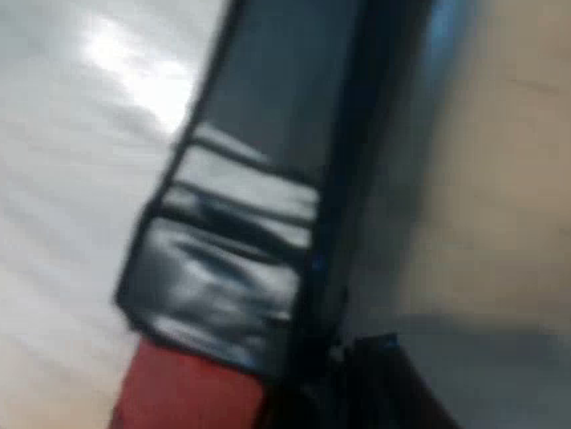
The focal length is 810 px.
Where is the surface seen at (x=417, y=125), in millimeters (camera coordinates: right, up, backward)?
(19, 13, -116)

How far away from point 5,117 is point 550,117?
83 mm

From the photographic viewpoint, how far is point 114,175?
12.9 centimetres

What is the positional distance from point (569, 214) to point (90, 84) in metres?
0.07

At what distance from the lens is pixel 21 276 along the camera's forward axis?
5.42 inches

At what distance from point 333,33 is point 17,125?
2.31 inches

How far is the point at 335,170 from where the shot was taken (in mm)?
100

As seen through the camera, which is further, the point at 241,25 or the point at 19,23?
the point at 19,23

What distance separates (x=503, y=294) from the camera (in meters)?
0.12

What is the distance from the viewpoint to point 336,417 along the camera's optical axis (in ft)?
0.31

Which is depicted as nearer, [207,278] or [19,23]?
[207,278]

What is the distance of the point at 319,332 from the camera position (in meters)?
0.11

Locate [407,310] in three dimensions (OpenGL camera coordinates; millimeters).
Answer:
(19, -15, -124)

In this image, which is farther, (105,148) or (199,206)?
(105,148)

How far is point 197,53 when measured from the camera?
12.1 cm

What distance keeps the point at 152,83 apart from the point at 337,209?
0.130ft

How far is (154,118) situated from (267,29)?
33 millimetres

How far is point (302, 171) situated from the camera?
0.10 metres

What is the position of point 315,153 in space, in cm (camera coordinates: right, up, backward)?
(0.4, 0.8, -9.9)

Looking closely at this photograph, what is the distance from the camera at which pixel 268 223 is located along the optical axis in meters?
0.10

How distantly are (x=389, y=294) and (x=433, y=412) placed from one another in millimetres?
40
